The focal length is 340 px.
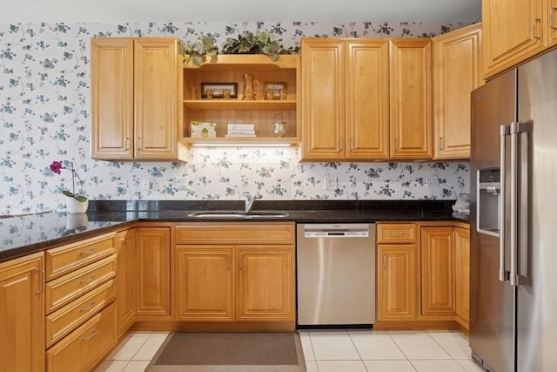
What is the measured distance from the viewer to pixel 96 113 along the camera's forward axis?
2.79m

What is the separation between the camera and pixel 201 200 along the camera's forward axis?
3164mm

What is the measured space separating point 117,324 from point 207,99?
1.84m

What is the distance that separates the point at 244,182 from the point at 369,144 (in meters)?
1.17

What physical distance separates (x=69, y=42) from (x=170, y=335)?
275cm

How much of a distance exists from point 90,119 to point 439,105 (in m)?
2.93

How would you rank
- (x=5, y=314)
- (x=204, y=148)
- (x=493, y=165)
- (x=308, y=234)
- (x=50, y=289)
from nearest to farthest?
(x=5, y=314)
(x=50, y=289)
(x=493, y=165)
(x=308, y=234)
(x=204, y=148)

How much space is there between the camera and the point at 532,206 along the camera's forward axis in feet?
5.22

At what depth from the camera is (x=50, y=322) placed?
60.7 inches

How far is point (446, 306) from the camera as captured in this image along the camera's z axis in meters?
2.57

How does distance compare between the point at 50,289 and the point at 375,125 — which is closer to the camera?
the point at 50,289

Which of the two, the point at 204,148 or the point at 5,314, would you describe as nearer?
the point at 5,314

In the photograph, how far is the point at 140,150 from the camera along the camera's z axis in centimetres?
281

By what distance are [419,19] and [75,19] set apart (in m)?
3.12

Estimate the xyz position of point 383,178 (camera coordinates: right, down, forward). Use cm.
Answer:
(97, -7, 317)

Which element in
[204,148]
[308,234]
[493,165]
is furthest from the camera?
[204,148]

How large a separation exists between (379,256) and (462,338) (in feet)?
2.72

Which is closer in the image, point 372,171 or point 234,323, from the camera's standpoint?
point 234,323

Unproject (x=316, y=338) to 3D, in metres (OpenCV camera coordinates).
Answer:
(0.27, 1.10, 2.48)

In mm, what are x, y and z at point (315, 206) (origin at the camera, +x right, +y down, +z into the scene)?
(341, 185, 3164)

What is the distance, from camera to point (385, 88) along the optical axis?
111 inches

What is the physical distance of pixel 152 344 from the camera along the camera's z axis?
2.39m

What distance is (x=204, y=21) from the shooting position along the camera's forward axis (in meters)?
3.15
